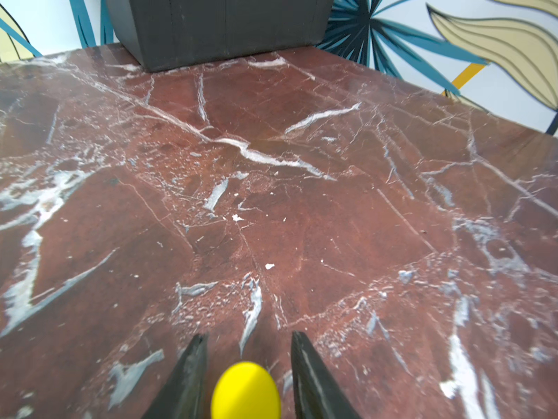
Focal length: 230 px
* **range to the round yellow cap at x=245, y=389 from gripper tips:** 1.5 cm
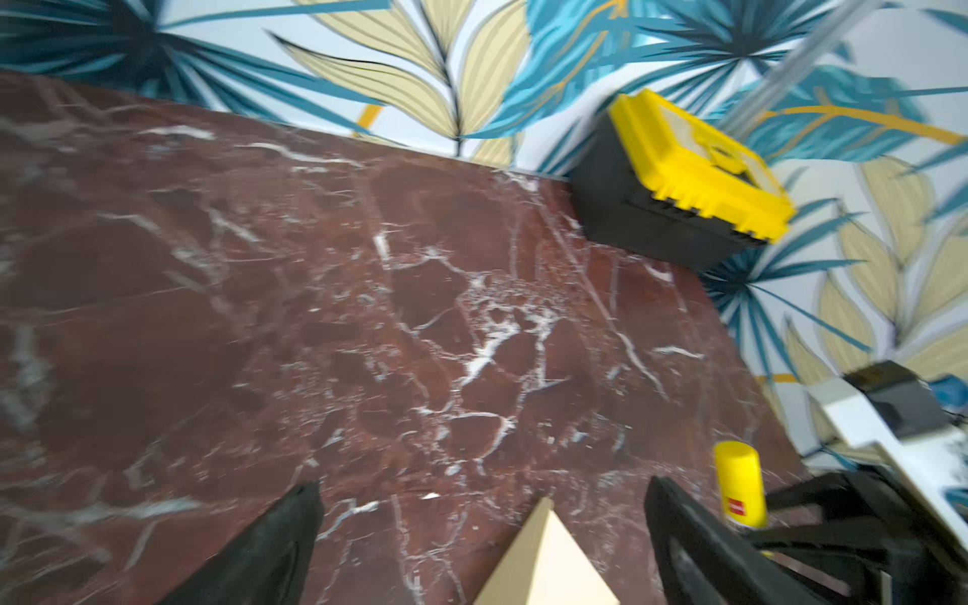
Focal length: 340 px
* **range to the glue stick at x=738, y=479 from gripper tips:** 23.6 cm
